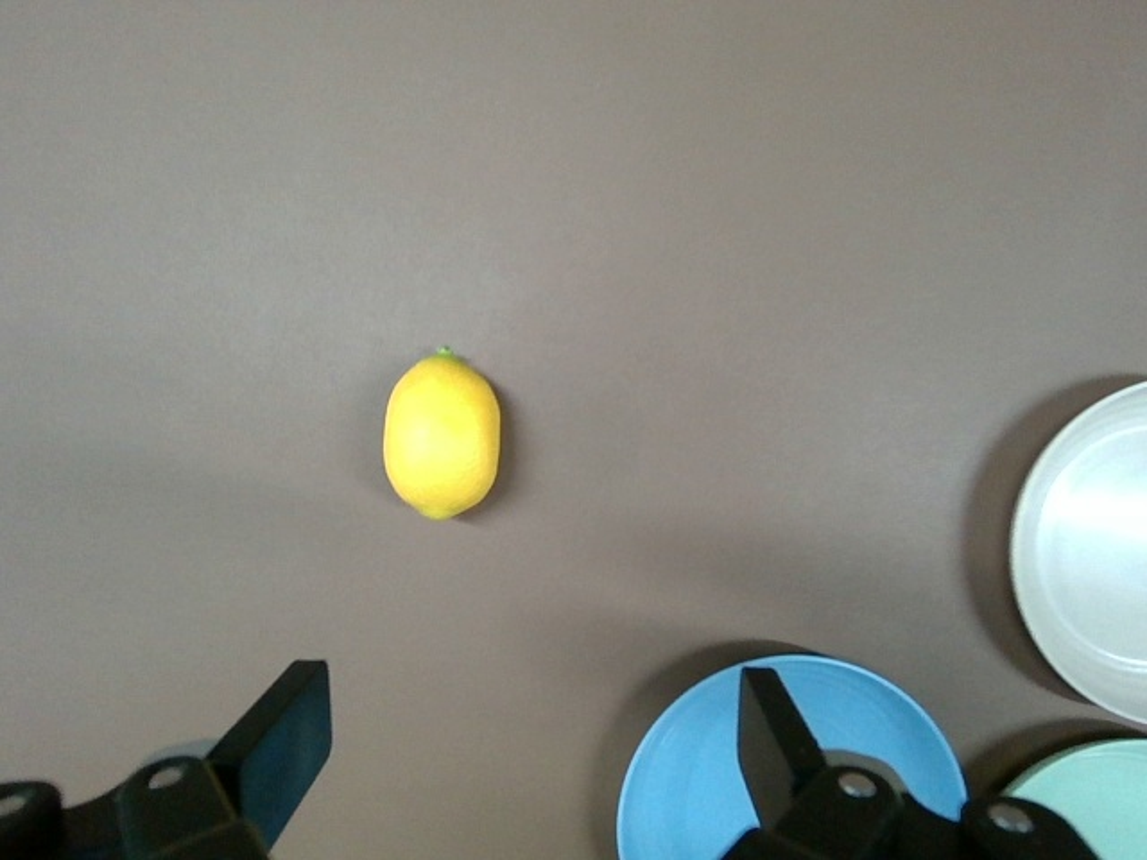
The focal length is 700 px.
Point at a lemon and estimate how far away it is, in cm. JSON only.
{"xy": [443, 416], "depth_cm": 35.0}
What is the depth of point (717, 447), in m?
0.408
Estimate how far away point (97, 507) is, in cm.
40.9
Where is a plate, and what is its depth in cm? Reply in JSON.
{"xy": [1081, 511], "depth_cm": 39.6}
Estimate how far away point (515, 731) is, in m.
0.410
